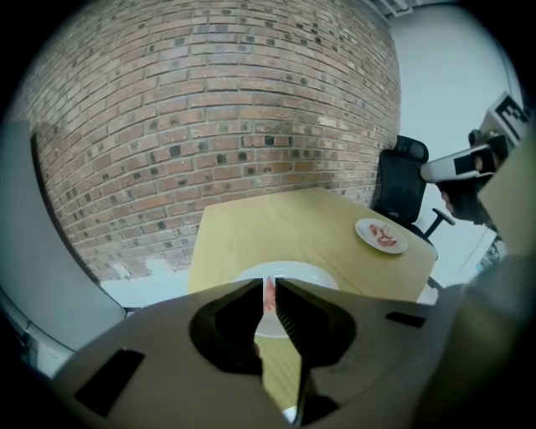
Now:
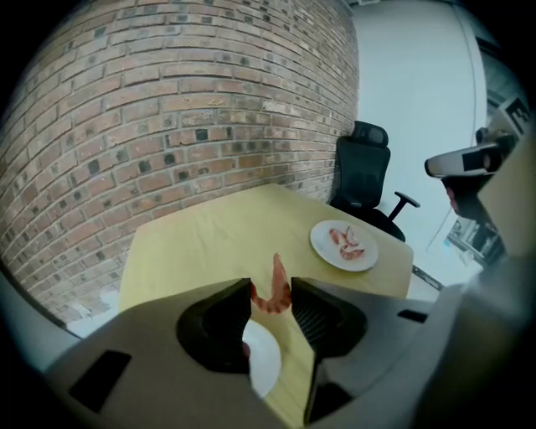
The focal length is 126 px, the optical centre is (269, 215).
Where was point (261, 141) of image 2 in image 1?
[314, 150]
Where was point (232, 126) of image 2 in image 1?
[293, 136]
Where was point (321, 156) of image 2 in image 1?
[364, 167]
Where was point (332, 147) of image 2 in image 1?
[375, 159]
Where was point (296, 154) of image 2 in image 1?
[342, 163]
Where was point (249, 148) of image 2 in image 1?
[304, 155]
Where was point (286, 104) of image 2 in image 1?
[337, 119]
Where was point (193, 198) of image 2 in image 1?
[255, 190]
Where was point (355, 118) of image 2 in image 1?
[397, 132]
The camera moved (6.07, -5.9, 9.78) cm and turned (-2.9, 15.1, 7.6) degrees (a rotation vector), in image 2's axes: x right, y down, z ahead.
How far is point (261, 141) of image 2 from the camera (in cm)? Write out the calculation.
Match in image 1: (314, 150)
Lens distortion: too large to triangulate
Depth by eye ≈ 50.4 cm
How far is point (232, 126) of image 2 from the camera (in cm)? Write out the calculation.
Match in image 1: (293, 136)
Lens distortion: too large to triangulate
Depth by eye ≈ 40.4 cm
